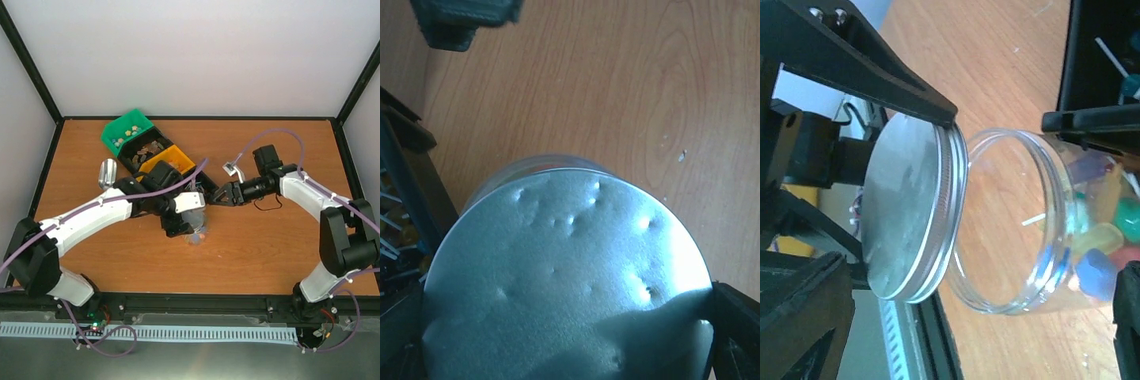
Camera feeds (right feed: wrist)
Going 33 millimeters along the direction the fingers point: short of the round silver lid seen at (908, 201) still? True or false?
true
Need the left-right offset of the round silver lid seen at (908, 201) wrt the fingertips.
left: 3.2 centimeters
